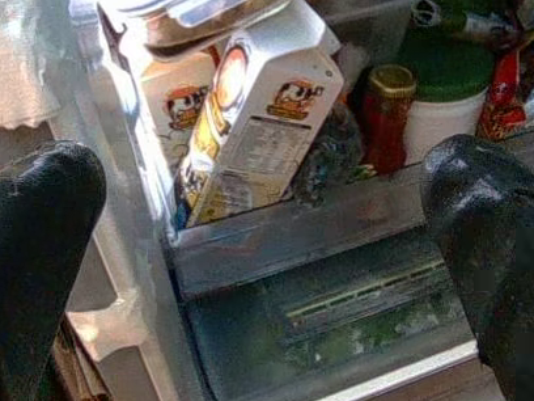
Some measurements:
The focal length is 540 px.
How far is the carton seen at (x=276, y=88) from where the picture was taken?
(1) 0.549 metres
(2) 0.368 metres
(2)

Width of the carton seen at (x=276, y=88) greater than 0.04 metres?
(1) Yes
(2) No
(1)

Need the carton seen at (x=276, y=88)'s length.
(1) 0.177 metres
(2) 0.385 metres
(1)

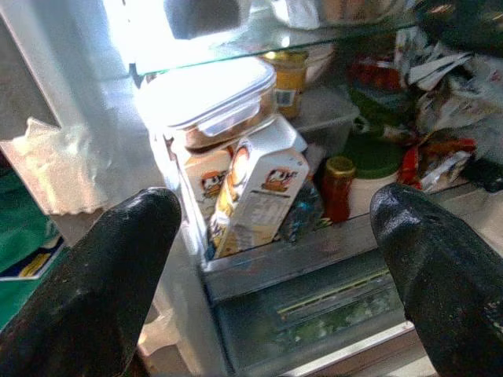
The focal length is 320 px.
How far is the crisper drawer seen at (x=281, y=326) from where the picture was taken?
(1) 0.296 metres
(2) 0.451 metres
(2)

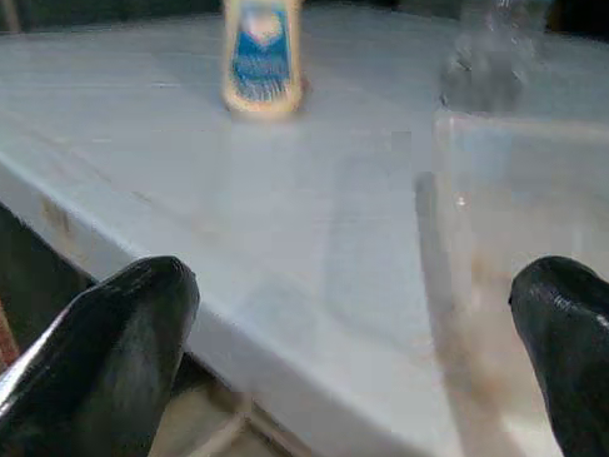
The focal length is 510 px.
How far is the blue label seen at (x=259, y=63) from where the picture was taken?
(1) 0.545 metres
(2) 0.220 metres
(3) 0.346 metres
(3)

